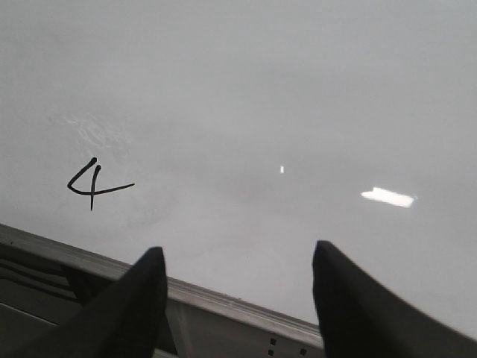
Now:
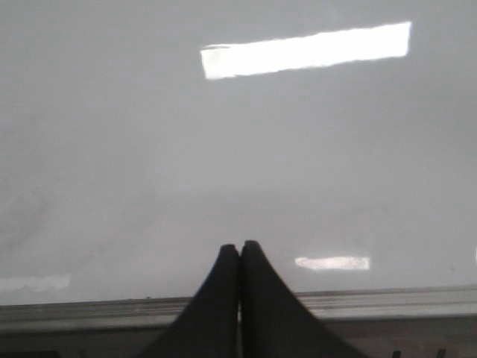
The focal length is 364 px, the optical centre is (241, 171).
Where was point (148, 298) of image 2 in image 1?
[240, 299]
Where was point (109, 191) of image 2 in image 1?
[227, 208]
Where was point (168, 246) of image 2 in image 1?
[264, 267]
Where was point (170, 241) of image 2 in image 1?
[267, 264]
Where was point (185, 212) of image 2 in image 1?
[285, 246]
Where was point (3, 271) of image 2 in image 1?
[135, 241]
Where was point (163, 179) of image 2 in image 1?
[274, 214]
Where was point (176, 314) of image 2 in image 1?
[259, 319]
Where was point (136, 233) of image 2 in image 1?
[242, 248]
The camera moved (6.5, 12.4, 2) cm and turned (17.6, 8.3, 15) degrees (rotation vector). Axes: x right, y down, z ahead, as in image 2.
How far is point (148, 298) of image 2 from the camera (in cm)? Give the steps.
In image 1: (240, 299)
Lens distortion: small
Without the rotation = (240, 299) rotated by (-17.6, -8.3, -15) degrees = (238, 447)
Disparity in y = 447 − 298 = 149 px
Pixels from centre = 447 − 171 = 276 px
Depth = (focal length × move down − pixels from centre × move ahead) / disparity = (364 × 12.4 − 276 × 2) / 149 = (4513.6 − 552) / 149 = 3961.6 / 149 = 26.6 cm
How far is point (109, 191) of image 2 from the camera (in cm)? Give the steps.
In image 1: (227, 208)
Lens distortion: small
Without the rotation = (227, 208) rotated by (-17.6, -8.3, -15) degrees = (197, 339)
Disparity in y = 339 − 191 = 148 px
Pixels from centre = 339 − 171 = 168 px
Depth = (focal length × move down − pixels from centre × move ahead) / disparity = (364 × 12.4 − 168 × 2) / 148 = (4513.6 − 336) / 148 = 4177.6 / 148 = 28.2 cm
